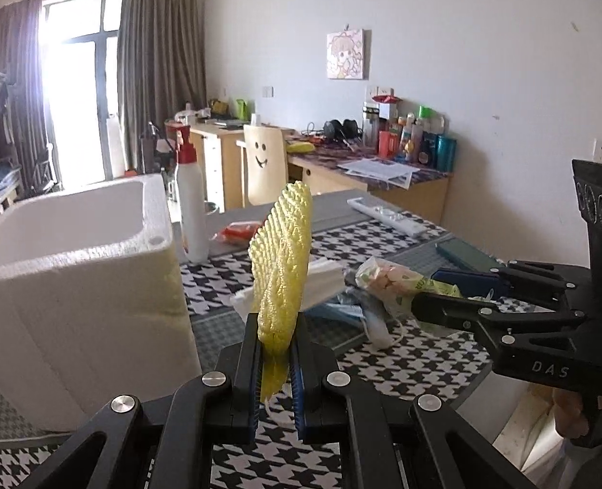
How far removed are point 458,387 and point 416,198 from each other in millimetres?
857

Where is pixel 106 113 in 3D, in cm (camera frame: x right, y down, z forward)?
(-237.1, -164.9, 285.0)

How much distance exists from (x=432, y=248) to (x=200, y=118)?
9.144 ft

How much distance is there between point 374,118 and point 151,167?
2.62 m

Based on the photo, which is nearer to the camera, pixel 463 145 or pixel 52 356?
pixel 52 356

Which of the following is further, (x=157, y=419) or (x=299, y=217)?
(x=299, y=217)

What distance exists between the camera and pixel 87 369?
0.15 meters

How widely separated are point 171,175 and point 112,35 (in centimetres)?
217.2

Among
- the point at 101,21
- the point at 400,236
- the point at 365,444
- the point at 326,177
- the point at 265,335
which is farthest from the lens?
the point at 101,21

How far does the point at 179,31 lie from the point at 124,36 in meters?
0.70

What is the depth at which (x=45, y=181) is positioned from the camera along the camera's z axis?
2.08m

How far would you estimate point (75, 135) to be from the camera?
2702mm

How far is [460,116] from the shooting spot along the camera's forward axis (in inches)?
41.26

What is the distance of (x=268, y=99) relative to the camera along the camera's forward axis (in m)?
2.19

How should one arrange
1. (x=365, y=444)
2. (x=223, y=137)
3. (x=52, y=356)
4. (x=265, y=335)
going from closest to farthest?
(x=365, y=444) → (x=265, y=335) → (x=52, y=356) → (x=223, y=137)

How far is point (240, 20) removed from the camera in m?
2.20

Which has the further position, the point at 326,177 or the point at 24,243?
the point at 326,177

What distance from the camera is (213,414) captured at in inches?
2.65

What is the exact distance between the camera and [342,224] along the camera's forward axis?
572 mm

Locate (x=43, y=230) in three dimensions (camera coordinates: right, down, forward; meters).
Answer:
(-0.253, -0.014, 0.212)

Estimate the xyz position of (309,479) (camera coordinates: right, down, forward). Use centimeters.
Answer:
(1.1, 17.4, 17.0)

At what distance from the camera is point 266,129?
117.4cm

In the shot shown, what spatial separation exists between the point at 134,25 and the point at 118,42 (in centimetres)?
29.8
